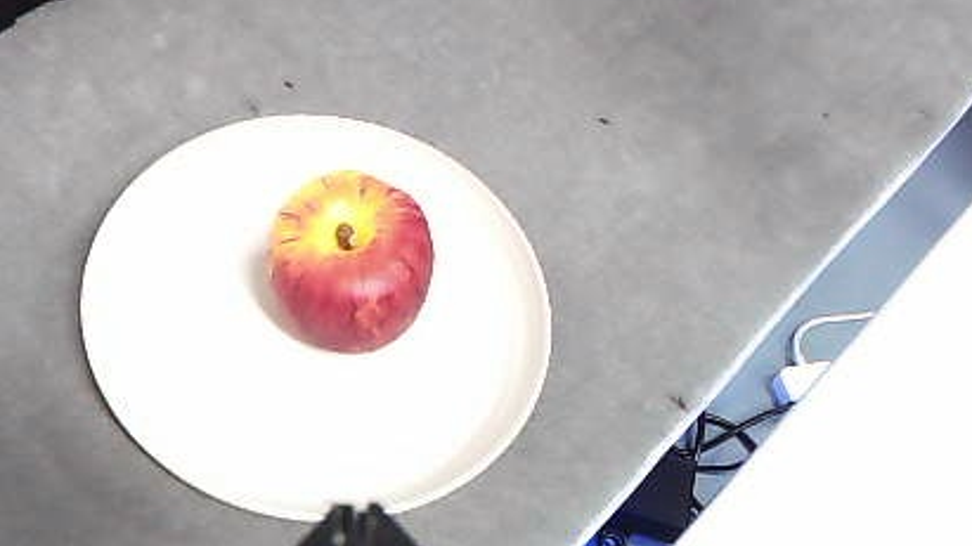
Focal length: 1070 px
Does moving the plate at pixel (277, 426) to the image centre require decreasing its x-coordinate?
No.

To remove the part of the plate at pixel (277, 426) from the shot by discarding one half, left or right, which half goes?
Left.

